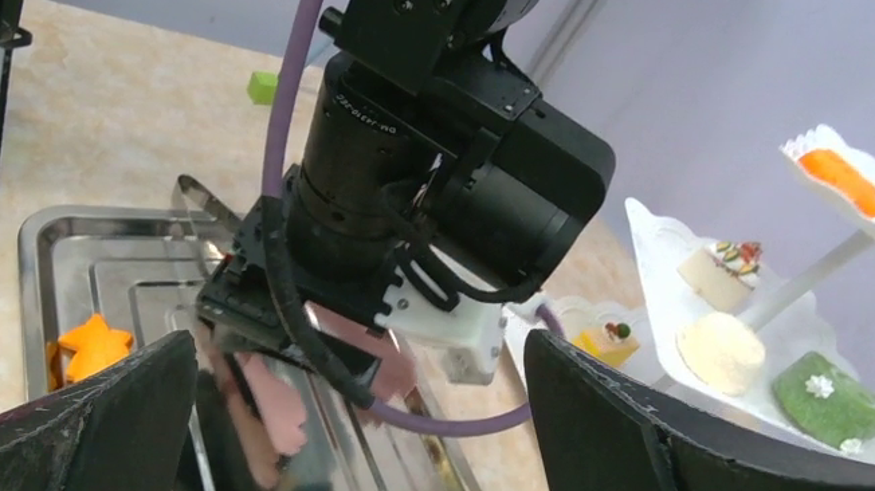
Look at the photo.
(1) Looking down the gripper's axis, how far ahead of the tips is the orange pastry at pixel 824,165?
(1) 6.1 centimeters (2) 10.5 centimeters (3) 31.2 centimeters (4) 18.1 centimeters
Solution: 4
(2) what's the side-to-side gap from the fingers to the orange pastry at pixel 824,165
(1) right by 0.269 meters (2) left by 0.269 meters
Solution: 1
